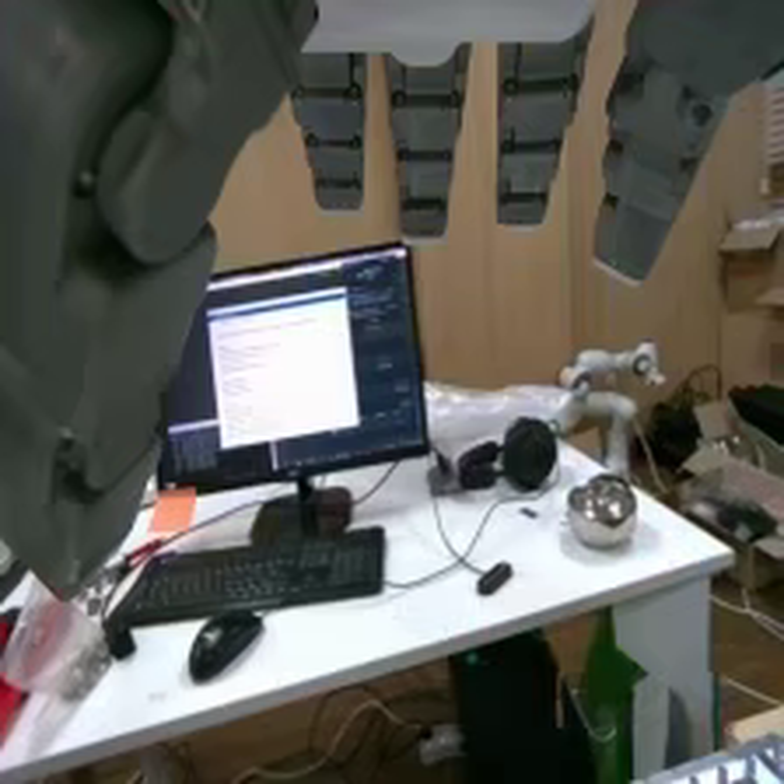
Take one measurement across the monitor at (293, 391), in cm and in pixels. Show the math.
Real span ~ 50.2 cm
Edge pixels: (170, 401), (421, 382)
Span in the image = sqrt((421 - 170)**2 + (401 - 382)**2) = 252 px
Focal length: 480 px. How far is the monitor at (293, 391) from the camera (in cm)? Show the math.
Depth = focal length * real span / span in the image = 480 * 50.2 / 252 = 95.6 cm
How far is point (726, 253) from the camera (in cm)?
300.5
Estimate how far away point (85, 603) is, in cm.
83.0
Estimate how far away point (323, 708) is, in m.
1.634
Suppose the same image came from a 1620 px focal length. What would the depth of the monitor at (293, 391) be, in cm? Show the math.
Depth = focal length * real span / span in the image = 1620 * 50.2 / 252 = 322.7 cm
